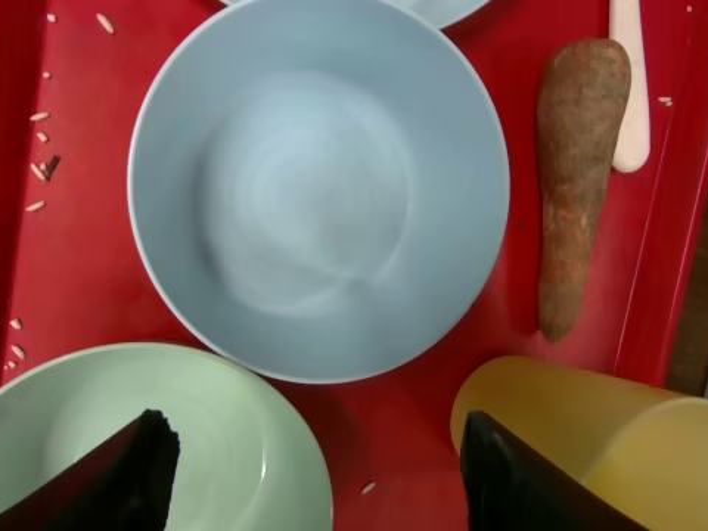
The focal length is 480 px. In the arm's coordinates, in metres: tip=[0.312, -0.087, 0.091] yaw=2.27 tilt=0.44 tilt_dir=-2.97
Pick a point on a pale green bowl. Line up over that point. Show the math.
Pale green bowl: pixel (220, 434)
Spot straight below the gripper: (274, 359)
Gap right in the image ≈ -0.015 m
Gap up in the image ≈ -0.041 m
Image right, in the arm's axes = (cos(yaw), sin(yaw)) = (cos(2.27), sin(2.27)) = (-0.644, 0.765)
Image up, in the arm's axes = (-sin(yaw), cos(yaw)) = (-0.765, -0.644)
Move = gap right · image right + gap up · image up = -0.015 · (-0.644, 0.765) + (-0.041) · (-0.765, -0.644) = (0.041, 0.015) m
New position = tip + move = (0.312, -0.087) + (0.041, 0.015) = (0.353, -0.072) m
Distance to move = √(0.041² + 0.015²) = 0.044 m
Lined up before the move (within 0.02 m)? 0.044 ≥ 0.02, so no
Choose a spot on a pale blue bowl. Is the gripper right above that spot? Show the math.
Pale blue bowl: pixel (319, 192)
Spot straight below the gripper: (274, 359)
Gap right in the image ≈ 0.024 m
Gap up in the image ≈ 0.056 m
Image right, in the arm's axes = (cos(yaw), sin(yaw)) = (cos(2.27), sin(2.27)) = (-0.644, 0.765)
Image up, in the arm's axes = (-sin(yaw), cos(yaw)) = (-0.765, -0.644)
Move = gap right · image right + gap up · image up = 0.024 · (-0.644, 0.765) + 0.056 · (-0.765, -0.644) = (-0.058, -0.018) m
New position = tip + move = (0.312, -0.087) + (-0.058, -0.018) = (0.254, -0.105) m
Distance to move = √((-0.058)² + (-0.018)²) = 0.061 m
Lined up (within 0.02 m)? 0.061 ≥ 0.02, so no
